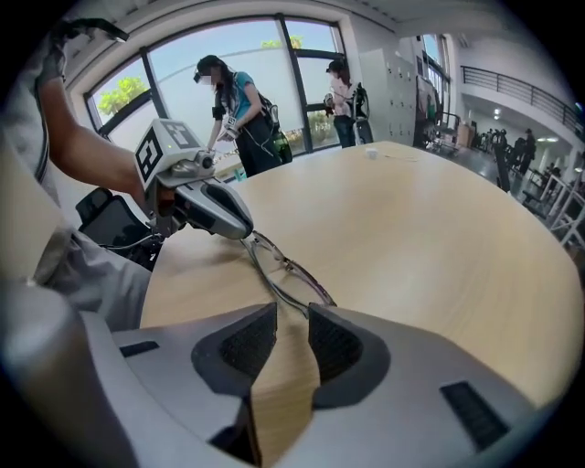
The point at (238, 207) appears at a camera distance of 0.183 metres.
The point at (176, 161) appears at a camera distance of 0.127 metres.
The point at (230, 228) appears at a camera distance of 0.156 metres.
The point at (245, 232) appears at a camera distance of 0.166 metres.
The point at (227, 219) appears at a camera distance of 0.153 metres.
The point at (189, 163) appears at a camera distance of 0.144 metres.
